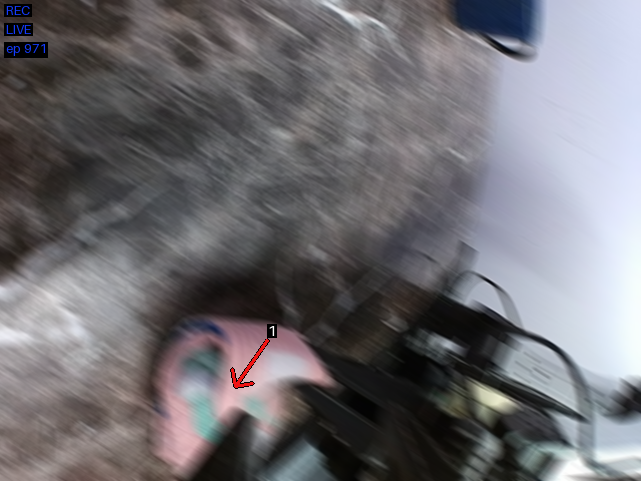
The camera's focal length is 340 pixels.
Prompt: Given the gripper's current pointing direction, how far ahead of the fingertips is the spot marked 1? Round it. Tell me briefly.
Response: About 4 centimeters.

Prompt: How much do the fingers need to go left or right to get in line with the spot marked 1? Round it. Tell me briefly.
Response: Probably 3 centimeters to the left.

